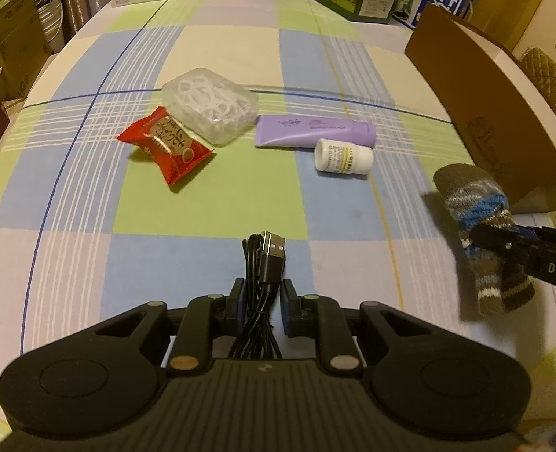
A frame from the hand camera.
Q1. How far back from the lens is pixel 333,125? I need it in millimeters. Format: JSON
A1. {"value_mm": 228}

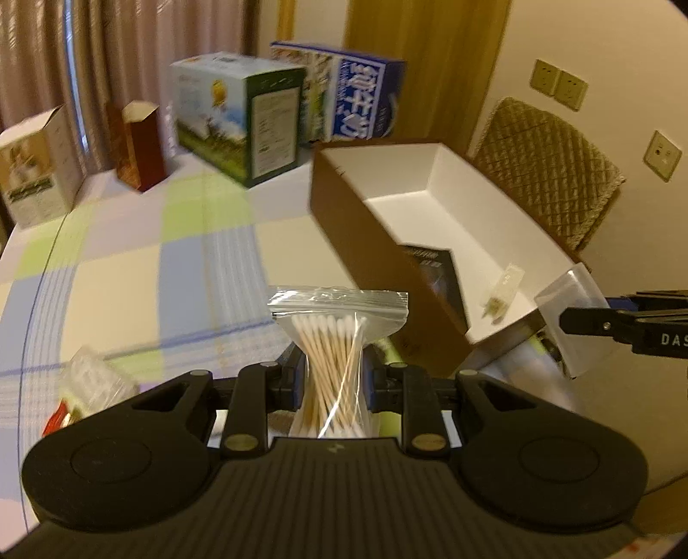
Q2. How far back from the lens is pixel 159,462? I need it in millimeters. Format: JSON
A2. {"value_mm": 48}

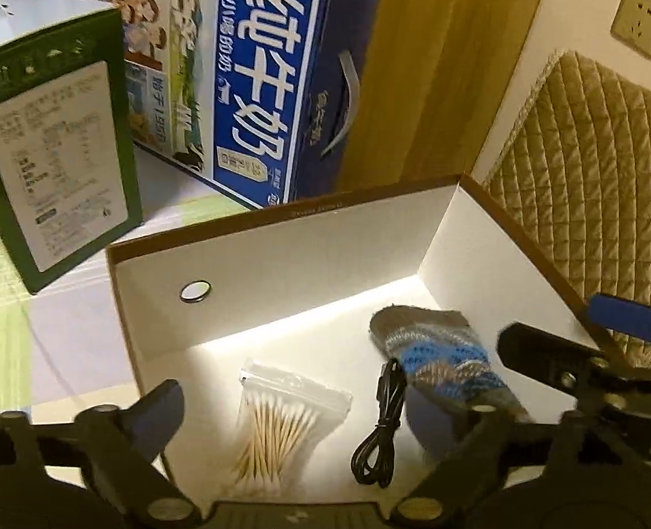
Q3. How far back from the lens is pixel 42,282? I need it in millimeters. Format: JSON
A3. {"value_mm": 291}

